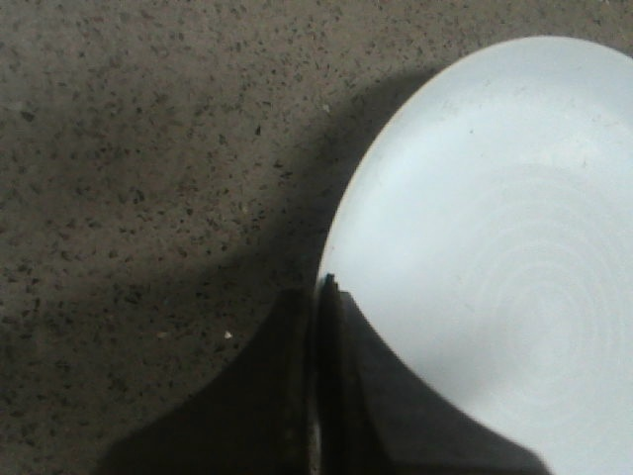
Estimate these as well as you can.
| pixel (387, 72) vs pixel (267, 182) farther | pixel (387, 72) |
| pixel (542, 147) camera distance | 18.5 centimeters |
| d(pixel (607, 244), pixel (267, 182)) | 13.7 centimeters |
| closer to camera (pixel (421, 19) vs pixel (60, 120)) | pixel (60, 120) |
| depth at pixel (607, 244) | 19.3 centimeters |
| pixel (564, 264) camera depth | 18.5 centimeters |
| range pixel (542, 147) to pixel (60, 120) | 16.7 centimeters |
